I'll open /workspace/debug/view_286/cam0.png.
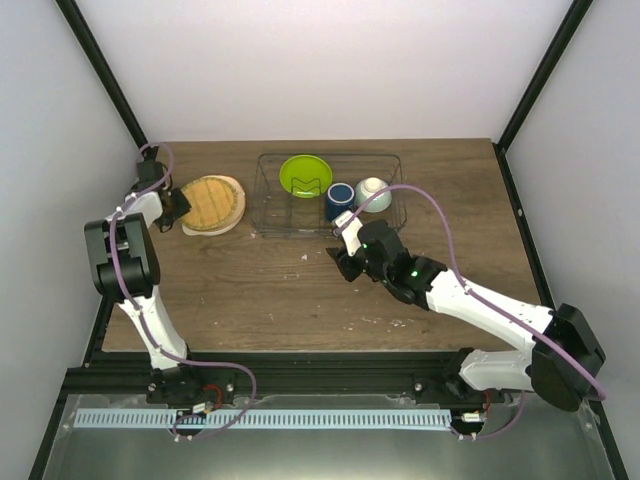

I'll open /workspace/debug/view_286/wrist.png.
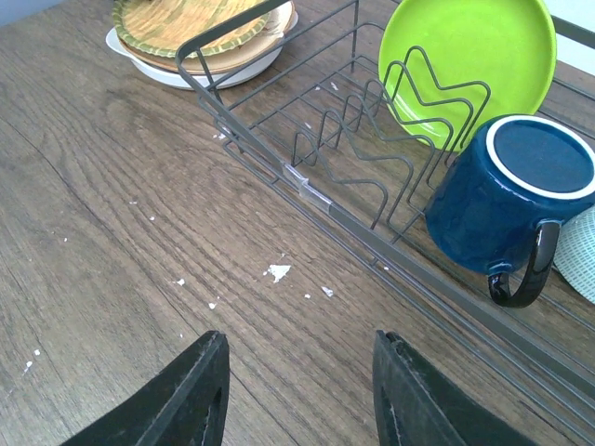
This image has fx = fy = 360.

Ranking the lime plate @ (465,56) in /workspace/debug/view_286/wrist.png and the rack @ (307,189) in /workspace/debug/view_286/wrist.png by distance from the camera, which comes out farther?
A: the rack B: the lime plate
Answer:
B
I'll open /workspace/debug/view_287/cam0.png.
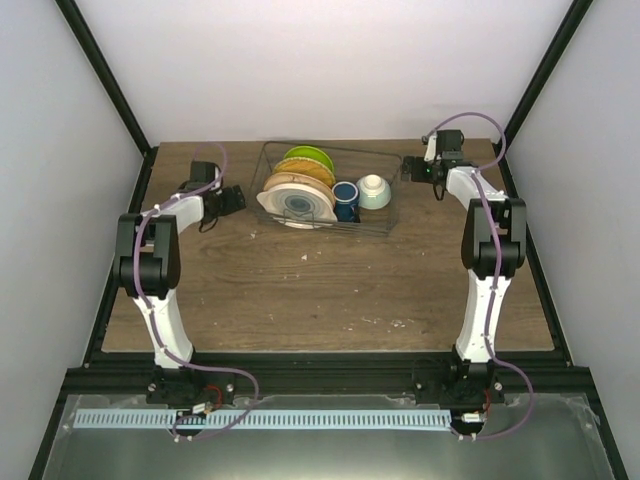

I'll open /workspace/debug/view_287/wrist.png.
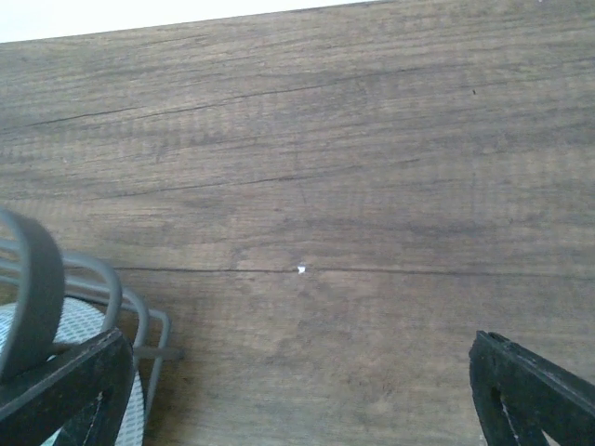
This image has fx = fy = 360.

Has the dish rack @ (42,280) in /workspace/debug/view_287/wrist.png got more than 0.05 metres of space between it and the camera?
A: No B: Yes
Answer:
B
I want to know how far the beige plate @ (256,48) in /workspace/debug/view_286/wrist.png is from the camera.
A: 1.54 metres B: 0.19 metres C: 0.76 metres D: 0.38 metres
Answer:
D
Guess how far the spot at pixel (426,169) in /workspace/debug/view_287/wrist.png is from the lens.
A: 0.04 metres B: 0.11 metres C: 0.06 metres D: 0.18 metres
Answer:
D
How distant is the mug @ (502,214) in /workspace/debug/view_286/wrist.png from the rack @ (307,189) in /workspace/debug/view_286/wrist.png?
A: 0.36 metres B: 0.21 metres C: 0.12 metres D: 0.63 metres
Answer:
C
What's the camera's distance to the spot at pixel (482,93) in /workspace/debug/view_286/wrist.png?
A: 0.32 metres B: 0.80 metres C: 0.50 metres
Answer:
A
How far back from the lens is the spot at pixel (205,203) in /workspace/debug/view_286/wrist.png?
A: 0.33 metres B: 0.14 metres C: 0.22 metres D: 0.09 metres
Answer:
A
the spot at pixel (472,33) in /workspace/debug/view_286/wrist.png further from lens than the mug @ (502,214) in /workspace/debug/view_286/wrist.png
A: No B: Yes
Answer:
B
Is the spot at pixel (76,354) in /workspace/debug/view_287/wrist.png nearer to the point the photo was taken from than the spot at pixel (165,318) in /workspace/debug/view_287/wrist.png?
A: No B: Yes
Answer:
B
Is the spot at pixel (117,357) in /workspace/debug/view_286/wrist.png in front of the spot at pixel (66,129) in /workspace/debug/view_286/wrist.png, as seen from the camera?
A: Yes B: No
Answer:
A
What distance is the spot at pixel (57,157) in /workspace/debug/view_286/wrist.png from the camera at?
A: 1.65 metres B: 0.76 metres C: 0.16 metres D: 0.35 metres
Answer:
D
